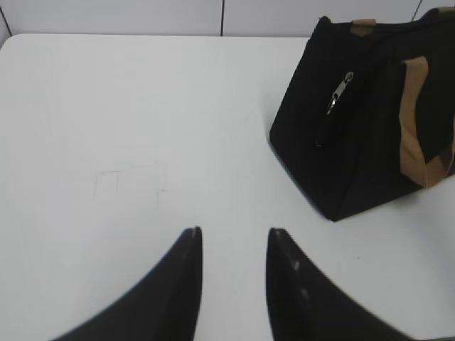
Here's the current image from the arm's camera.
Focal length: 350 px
### Teleop check — nudging the hand 10 cm forward, would it still be short of the bag near column 356, row 148?
yes

### Relative to the claw's center line in the wrist camera, how far up or down is the zipper near column 340, row 92 in cm? Answer in a sentence.
Relative to where the jaws point in the wrist view, the zipper near column 340, row 92 is 1.5 cm up.

### What side-to-side motion aligns the claw with the bag near column 356, row 148 in cm? Answer in a sentence.
Measured sideways from the fingers, the position of the bag near column 356, row 148 is 12.5 cm right.

### How far ahead of your fingertips is the zipper near column 340, row 92, counting only the way the gripper faces in cm? Answer in a sentence.
The along-axis distance from the fingertips to the zipper near column 340, row 92 works out to 24.6 cm.

### Gripper needs to go left or right to reach the zipper near column 340, row 92? Answer in a sentence.
To bring the tool in line with the zipper near column 340, row 92, nudge it right.

